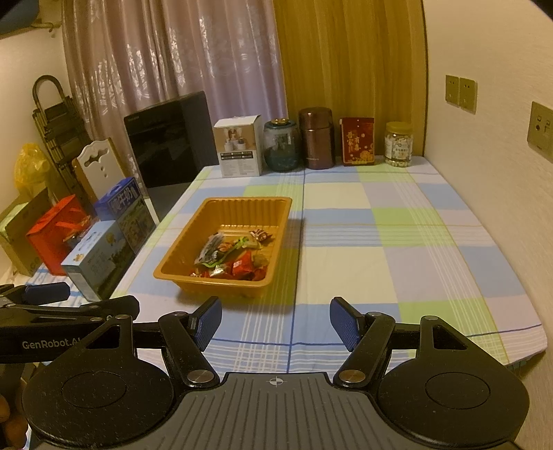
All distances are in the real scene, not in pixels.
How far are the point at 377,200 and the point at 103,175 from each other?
151 centimeters
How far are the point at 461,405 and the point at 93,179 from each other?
167 centimeters
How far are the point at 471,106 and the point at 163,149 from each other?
114 centimeters
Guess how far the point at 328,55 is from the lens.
67 centimeters
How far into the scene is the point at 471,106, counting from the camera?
45 centimeters
